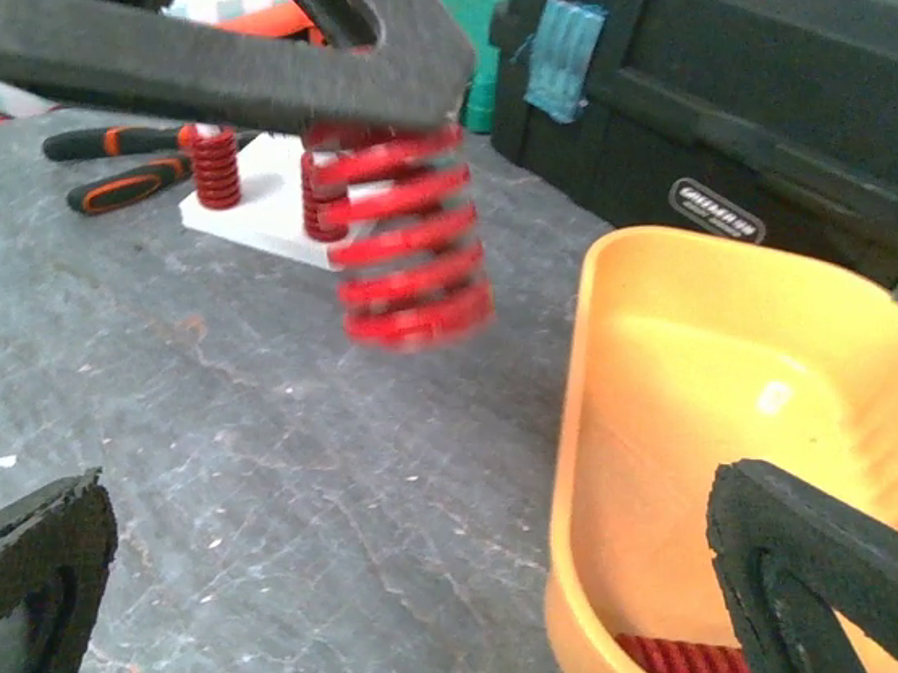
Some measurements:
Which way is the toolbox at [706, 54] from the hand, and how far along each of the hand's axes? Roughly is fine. 0.17 m to the right / 0.03 m up / 0.30 m forward
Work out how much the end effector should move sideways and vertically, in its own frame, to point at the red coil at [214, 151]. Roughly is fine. 0.11 m to the left / 0.03 m down
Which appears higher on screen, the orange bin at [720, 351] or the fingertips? the orange bin at [720, 351]
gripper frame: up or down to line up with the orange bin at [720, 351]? down
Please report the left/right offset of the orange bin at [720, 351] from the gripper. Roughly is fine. 0.19 m to the right
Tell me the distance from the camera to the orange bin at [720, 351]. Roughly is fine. about 0.36 m
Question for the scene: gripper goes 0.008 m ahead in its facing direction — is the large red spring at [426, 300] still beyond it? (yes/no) yes
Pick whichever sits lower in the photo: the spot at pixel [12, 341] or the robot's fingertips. the robot's fingertips
